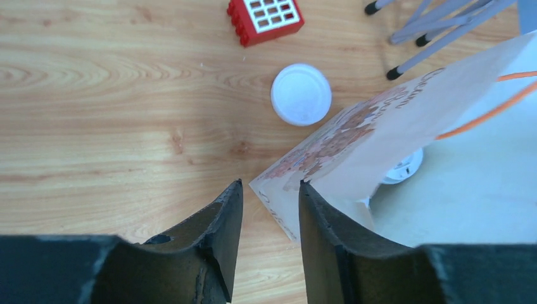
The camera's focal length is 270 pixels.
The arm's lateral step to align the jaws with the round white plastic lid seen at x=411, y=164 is 17.5 centimeters to the right.
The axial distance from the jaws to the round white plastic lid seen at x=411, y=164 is 12.7 centimeters.
